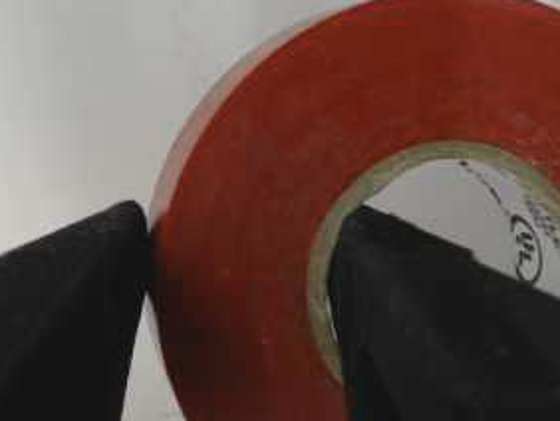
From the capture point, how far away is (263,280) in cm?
15.5

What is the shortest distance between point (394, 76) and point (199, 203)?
28mm

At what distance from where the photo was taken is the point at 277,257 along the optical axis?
155mm

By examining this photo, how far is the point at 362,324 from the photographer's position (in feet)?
0.436

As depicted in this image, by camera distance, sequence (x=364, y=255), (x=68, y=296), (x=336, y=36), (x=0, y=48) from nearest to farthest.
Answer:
(x=68, y=296), (x=364, y=255), (x=336, y=36), (x=0, y=48)

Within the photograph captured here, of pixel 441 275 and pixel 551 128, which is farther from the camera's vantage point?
pixel 551 128

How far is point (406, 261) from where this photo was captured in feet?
0.409

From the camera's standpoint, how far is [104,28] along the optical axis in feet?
0.700

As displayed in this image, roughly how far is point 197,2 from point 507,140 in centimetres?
7.7

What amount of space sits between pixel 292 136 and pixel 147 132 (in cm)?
6.5

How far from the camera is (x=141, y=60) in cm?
21.5

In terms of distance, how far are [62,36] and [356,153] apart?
0.076m

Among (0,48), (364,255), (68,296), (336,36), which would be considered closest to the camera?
(68,296)

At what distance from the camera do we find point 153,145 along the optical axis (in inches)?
8.47

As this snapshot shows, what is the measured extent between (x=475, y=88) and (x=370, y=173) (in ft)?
0.054

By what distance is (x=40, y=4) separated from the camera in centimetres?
21.1

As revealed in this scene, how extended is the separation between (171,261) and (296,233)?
0.015 meters

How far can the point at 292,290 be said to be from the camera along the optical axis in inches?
6.13

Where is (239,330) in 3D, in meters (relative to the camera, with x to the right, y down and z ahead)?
(-0.005, 0.014, 0.156)

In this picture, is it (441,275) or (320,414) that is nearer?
(441,275)

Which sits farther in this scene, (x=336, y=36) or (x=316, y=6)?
(x=316, y=6)

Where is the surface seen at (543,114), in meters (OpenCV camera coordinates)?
(0.032, -0.012, 0.158)

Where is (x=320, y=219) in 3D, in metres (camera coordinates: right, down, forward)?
(0.005, 0.001, 0.155)
